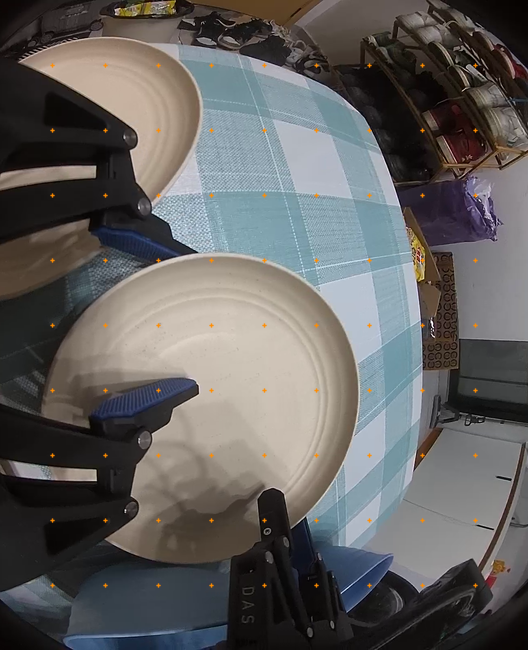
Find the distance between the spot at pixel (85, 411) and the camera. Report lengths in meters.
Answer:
0.101
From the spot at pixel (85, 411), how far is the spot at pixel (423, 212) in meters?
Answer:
0.827
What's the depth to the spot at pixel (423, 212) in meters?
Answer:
0.562
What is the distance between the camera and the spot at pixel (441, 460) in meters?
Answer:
1.142
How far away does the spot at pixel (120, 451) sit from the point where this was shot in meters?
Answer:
0.062
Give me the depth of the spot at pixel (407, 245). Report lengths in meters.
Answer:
0.264
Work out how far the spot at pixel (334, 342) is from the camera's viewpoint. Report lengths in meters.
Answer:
0.156
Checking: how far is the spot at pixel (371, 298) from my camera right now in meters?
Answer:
0.219
